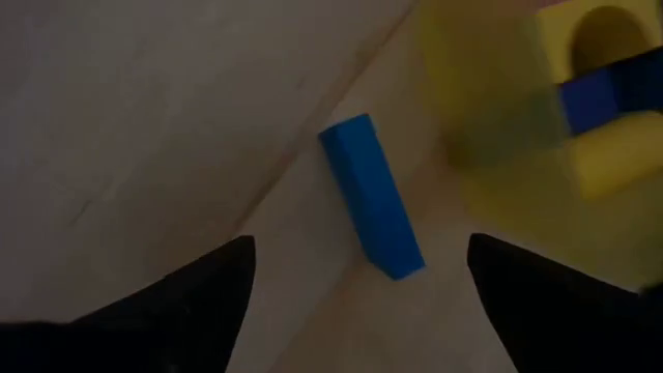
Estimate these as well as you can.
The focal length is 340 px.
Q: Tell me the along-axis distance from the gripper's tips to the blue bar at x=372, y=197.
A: 16 mm in the pointing direction.
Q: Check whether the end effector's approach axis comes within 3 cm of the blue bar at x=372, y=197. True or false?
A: true
